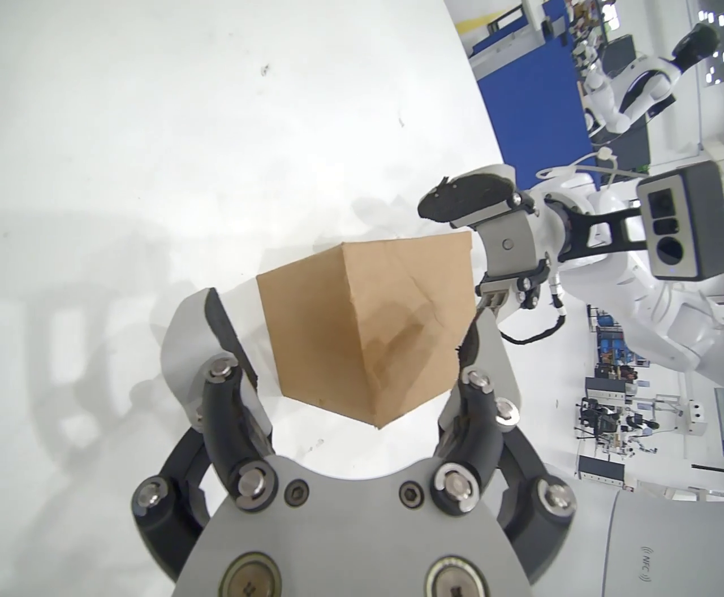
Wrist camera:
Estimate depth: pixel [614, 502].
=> 33.6 centimetres
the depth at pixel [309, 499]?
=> 5.8 centimetres
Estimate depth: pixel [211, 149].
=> 15.1 centimetres
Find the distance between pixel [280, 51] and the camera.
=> 18.4 centimetres
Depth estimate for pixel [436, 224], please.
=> 32.4 centimetres
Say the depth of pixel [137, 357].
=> 12.4 centimetres
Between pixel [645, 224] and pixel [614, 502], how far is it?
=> 40.7 centimetres
